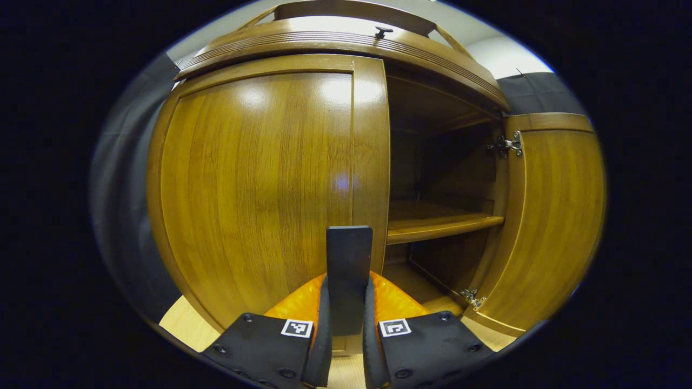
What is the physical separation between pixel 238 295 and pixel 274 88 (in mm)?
258

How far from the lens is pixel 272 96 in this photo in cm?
12.7

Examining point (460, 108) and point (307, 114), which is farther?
point (460, 108)

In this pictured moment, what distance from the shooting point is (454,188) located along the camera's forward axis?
37.0 centimetres

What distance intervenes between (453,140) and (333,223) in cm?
40.1

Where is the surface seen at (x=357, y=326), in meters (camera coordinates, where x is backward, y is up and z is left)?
(-0.113, -0.132, -0.011)

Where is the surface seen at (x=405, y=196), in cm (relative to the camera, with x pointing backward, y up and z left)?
(-53.0, 0.3, -19.3)

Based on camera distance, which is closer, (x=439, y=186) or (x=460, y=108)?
(x=460, y=108)

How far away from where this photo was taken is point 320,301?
0.312ft

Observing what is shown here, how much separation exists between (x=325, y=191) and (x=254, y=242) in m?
0.09

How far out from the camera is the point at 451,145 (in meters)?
0.37

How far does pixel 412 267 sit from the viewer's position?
530 millimetres

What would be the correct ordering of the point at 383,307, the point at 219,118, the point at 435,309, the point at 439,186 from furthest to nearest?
the point at 439,186 > the point at 435,309 > the point at 219,118 > the point at 383,307

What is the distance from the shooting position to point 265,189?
14.1 cm

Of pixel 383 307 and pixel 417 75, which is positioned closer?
pixel 383 307

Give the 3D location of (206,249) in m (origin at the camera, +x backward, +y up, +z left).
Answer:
(-0.132, -0.063, 0.148)

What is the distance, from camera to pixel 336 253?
0.11 m

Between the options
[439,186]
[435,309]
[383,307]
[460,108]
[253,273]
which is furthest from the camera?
[439,186]

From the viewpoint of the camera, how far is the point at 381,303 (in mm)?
89

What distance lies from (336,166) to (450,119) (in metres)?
0.32

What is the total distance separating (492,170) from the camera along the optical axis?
0.820ft

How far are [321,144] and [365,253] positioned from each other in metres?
0.11

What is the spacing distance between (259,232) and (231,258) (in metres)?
0.05
